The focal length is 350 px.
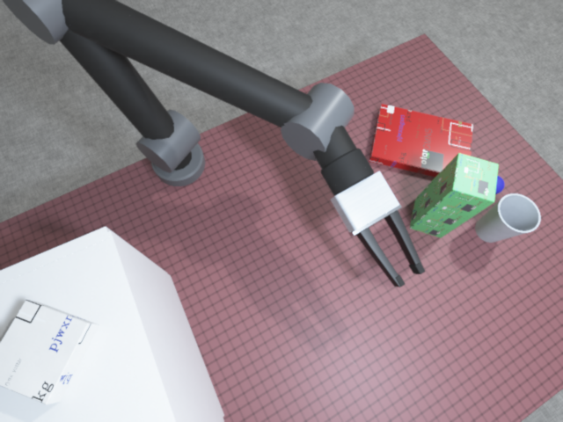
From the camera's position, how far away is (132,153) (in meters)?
1.592

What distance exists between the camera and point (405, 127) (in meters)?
0.811

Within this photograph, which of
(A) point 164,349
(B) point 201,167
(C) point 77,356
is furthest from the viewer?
(B) point 201,167

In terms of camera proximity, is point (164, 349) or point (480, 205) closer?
point (164, 349)

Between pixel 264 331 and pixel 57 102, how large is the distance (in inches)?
64.17

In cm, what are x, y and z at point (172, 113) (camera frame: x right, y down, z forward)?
(-20.7, -18.5, 67.4)

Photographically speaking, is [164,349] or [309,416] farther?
[309,416]

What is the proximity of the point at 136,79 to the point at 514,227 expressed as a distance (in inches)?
29.74

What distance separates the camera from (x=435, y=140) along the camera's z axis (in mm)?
800

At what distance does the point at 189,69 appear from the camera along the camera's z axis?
502 millimetres

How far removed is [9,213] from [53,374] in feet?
4.751

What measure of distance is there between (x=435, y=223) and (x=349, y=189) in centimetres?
24.9

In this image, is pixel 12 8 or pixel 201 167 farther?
pixel 201 167

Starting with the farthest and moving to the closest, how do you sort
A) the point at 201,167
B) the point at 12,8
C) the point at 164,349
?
1. the point at 201,167
2. the point at 12,8
3. the point at 164,349

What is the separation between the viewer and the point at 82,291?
40.9 centimetres

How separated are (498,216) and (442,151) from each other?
0.200m

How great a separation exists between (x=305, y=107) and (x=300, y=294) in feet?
1.163

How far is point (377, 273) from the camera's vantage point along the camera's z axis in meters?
0.708

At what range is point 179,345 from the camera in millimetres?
518

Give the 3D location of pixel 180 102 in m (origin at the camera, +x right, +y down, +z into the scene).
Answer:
(-0.484, -0.522, 1.702)

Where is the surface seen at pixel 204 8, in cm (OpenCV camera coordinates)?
(-42.1, -110.8, 193.6)

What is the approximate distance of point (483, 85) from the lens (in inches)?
70.40

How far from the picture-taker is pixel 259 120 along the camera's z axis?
2.741ft
